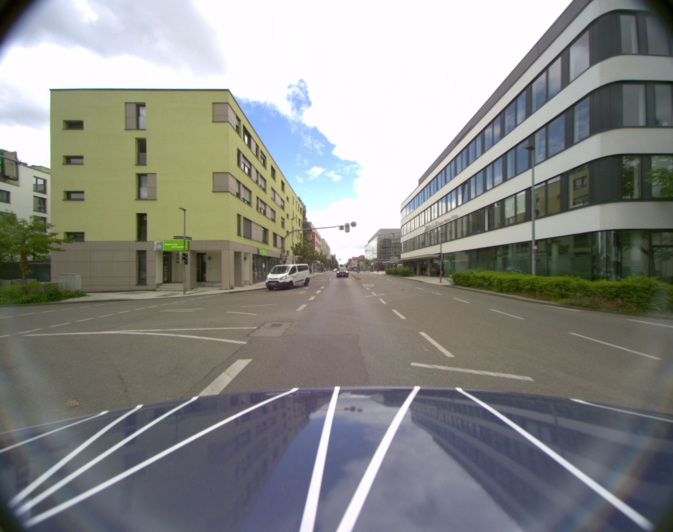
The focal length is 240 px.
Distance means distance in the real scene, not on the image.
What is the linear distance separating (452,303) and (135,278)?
23140 millimetres

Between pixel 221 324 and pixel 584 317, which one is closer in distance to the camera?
pixel 221 324

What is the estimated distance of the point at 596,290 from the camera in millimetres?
9232

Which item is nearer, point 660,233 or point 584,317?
point 584,317

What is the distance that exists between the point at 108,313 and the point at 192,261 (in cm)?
992

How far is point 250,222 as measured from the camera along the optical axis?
78.4ft

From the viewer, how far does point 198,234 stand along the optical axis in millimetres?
19802

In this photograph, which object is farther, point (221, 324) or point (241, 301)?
point (241, 301)

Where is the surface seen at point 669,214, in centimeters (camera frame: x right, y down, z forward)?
(1636, -265, 1167)

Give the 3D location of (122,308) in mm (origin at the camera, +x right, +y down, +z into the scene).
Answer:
(-10643, 1961, 11707)

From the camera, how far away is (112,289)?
62.5 ft

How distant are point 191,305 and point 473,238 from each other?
24.7 m

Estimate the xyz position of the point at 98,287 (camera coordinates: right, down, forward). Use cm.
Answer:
(-1930, 154, 1904)

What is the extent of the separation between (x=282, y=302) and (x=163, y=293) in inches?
482

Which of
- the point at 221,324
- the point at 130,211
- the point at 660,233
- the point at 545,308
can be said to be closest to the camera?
the point at 221,324

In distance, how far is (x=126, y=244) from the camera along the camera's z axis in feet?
62.4

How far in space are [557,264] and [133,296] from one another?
55.7 meters

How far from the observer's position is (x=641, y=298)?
8185mm

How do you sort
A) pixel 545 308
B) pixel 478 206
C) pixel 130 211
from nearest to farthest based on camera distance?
pixel 545 308 → pixel 130 211 → pixel 478 206

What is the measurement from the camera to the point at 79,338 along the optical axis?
20.7ft

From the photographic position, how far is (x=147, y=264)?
19.0 m

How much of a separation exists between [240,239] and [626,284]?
75.9 feet

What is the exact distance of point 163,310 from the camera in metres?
10.6
